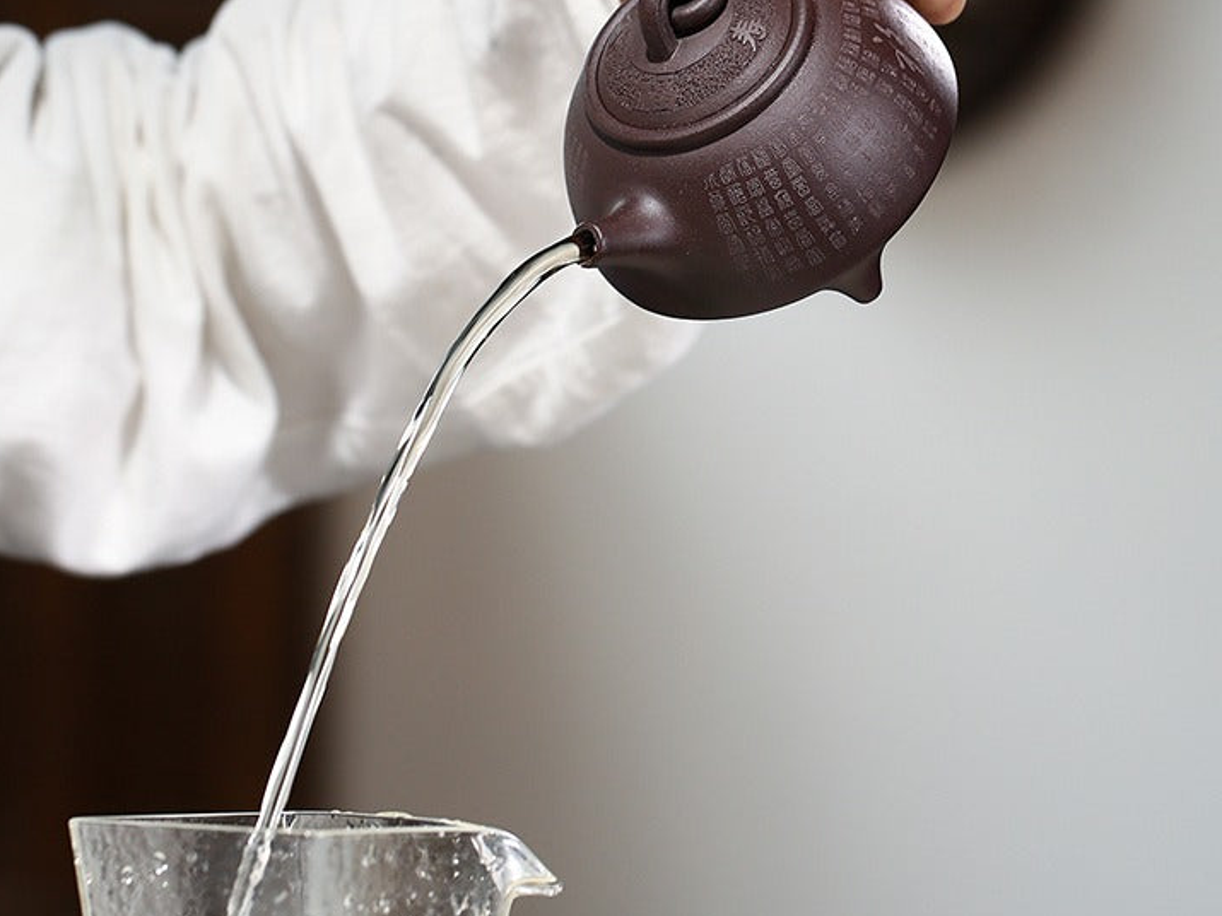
Operator: How far is the pitcher spout at pixel 513,865 away from the purple clay teapot at pixel 756,127?
A. 37.9 cm
B. 174.4 cm
C. 81.3 cm
D. 17.7 cm
Robot: D. 17.7 cm
Operator: How far is the pitcher spout from me, looking through this camera?
A. 64.9 cm
B. 118.8 cm
Robot: A. 64.9 cm
Operator: Using depth, how far is the spot at 611,74 from the teapot lid at pixel 698,50?
A. 1.1 cm
B. 5.2 cm
C. 2.4 cm
Robot: C. 2.4 cm
Operator: please estimate depth for the purple clay teapot
A. 46.0 cm
B. 104.3 cm
C. 69.3 cm
D. 157.0 cm
Robot: C. 69.3 cm
Operator: How much is the distance from the spot at 82,363 to the spot at 710,270?
A. 49.9 cm
B. 34.9 cm
Robot: B. 34.9 cm
Operator: The teapot lid vs the spot at 82,363: is the first one nearer the camera?
A. No
B. Yes
Robot: B. Yes
